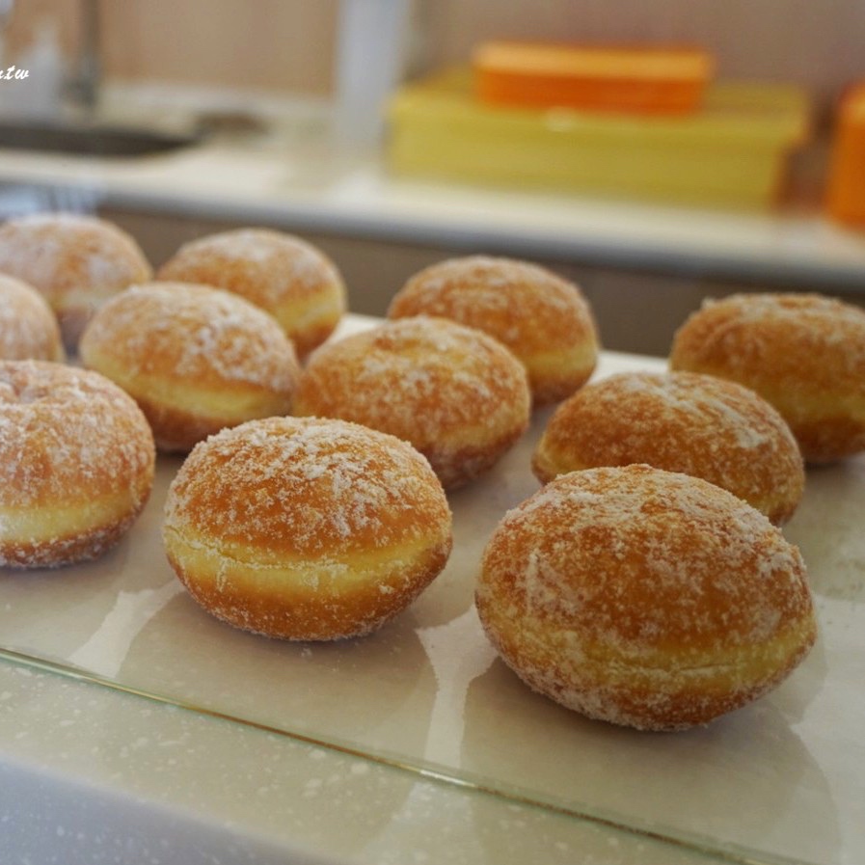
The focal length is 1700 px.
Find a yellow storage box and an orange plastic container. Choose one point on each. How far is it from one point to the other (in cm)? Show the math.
Yellow storage box: pixel (602, 144), depth ≈ 180.2 cm
Orange plastic container: pixel (590, 78), depth ≈ 182.3 cm
Offset across the image ≈ 7.5 cm
Depth offset = 182.3 − 180.2 = 2.1 cm
Straight-line distance = √(offset across the image² + depth offset²) = √(7.5² + 2.1²) = 7.8 cm
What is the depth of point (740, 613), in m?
0.980
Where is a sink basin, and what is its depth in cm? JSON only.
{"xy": [44, 135], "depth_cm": 186.2}
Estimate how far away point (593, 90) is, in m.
1.830
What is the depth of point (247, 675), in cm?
101.4
